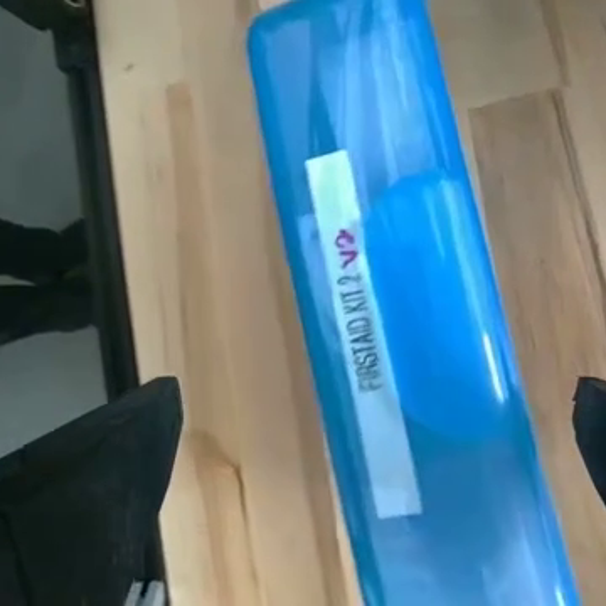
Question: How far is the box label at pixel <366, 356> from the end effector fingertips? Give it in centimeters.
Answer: 0.9 centimeters.

